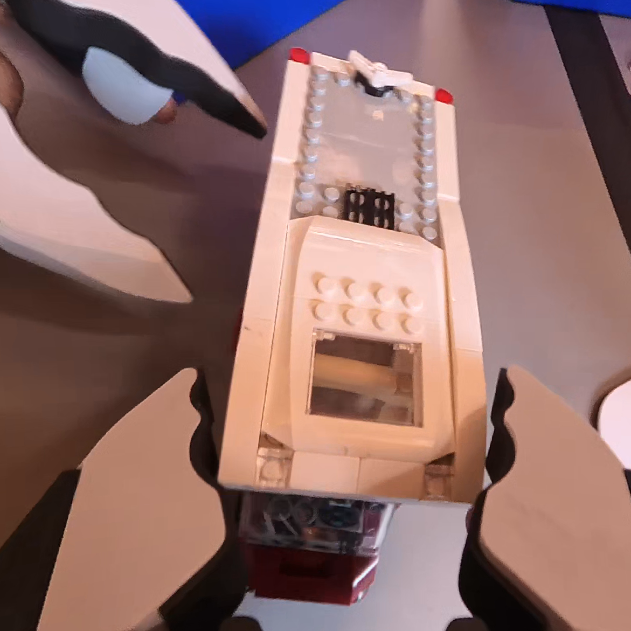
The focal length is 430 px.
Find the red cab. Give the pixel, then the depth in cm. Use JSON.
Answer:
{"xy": [312, 576], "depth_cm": 12.6}

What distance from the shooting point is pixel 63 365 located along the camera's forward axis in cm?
19.7

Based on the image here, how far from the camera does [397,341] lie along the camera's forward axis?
11.4cm

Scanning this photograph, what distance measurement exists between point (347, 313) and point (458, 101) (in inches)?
9.79

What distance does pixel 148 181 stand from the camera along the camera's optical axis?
9.74 inches

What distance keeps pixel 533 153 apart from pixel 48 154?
0.278m

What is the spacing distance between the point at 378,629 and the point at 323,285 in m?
0.142

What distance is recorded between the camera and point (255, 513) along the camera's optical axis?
122 mm

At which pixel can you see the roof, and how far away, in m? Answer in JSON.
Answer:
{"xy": [362, 268], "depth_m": 0.124}

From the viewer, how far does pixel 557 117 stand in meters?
0.310

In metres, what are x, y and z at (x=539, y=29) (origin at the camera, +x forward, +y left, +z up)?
(0.350, -0.169, 0.207)

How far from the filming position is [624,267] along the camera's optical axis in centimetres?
25.7

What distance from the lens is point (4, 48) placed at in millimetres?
278

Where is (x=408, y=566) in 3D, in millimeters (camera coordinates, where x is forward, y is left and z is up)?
(168, -40, -108)

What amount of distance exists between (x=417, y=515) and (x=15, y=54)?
0.317m

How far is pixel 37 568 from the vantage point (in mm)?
66
